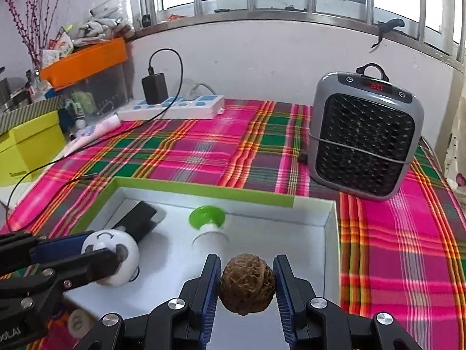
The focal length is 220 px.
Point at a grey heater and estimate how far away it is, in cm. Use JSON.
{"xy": [367, 122], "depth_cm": 17.3}
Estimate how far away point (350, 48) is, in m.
0.368
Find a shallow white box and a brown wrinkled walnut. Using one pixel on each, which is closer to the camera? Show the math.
Shallow white box: at (264, 224), depth ~ 21.4 cm
Brown wrinkled walnut: at (246, 290), depth ~ 9.7 cm
Comparison: 9.7 < 21.4
Closer: brown wrinkled walnut
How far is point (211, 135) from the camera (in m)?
0.350
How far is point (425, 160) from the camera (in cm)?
30.4
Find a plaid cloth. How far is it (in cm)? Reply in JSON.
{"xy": [411, 260], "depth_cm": 17.4}
